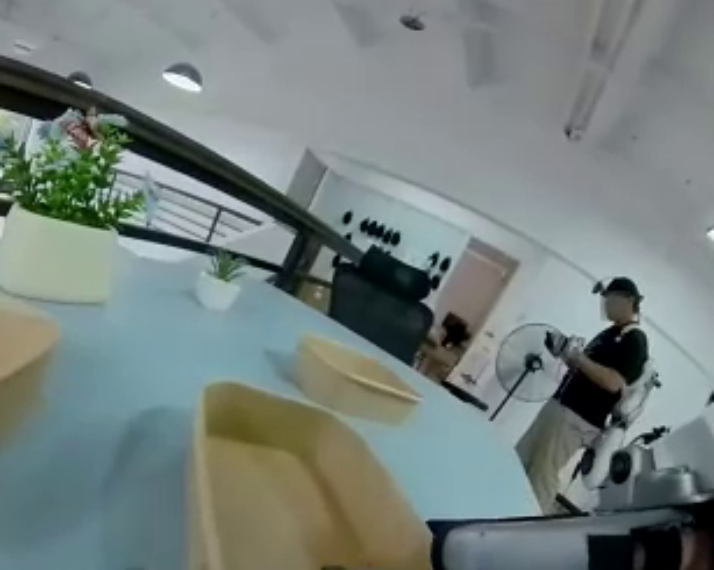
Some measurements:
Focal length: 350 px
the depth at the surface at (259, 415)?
0.203 m

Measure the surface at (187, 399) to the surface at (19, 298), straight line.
0.193 m

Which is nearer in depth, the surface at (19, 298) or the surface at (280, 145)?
The surface at (19, 298)

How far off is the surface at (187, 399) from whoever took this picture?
0.225 m

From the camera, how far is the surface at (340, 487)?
0.181 m

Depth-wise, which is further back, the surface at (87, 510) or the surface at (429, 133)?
The surface at (429, 133)

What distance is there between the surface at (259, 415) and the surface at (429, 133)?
4.749 m

